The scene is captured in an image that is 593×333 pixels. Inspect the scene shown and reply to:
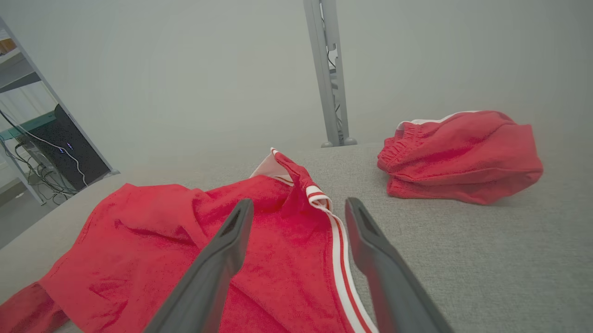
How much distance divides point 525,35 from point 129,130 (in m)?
1.20

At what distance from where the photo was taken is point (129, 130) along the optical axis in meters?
0.84

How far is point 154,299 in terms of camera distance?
206mm

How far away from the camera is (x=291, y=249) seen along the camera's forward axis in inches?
9.00

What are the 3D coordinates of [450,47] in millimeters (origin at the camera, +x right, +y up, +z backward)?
(361, 281, -526)

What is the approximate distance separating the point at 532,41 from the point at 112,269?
0.87 metres

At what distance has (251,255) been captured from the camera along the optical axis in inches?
9.21

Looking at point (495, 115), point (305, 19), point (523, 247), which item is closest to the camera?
point (523, 247)

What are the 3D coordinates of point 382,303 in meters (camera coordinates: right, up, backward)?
(0.025, -0.039, -0.065)

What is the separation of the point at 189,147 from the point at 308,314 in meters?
0.80

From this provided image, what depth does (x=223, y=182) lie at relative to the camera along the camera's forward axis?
1.274 feet

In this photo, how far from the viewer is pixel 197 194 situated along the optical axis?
0.28 meters

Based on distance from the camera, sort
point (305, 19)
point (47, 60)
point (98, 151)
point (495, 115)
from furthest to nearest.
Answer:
point (98, 151) > point (47, 60) > point (305, 19) > point (495, 115)

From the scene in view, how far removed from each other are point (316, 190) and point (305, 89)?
49.5 cm

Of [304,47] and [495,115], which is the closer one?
[495,115]

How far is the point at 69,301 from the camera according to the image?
208 millimetres

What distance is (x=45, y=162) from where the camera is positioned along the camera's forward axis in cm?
115.6

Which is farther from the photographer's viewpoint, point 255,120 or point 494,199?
point 255,120

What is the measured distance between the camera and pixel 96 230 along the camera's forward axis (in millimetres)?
337

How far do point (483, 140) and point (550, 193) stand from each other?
0.08m

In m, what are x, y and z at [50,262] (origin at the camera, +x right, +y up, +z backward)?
(-0.365, -0.141, -0.322)

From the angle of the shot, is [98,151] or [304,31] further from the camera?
[98,151]

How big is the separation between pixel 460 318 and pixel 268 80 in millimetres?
639
